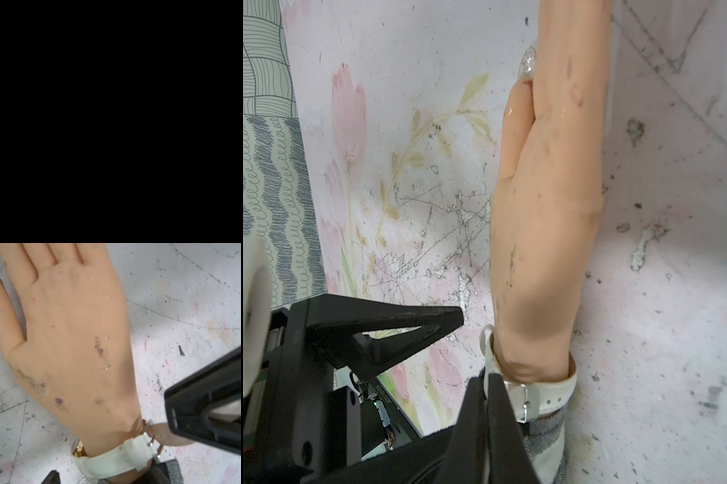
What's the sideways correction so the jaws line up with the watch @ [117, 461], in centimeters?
0.7 cm to the right.
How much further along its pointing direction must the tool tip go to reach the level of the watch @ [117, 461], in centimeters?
0.7 cm.
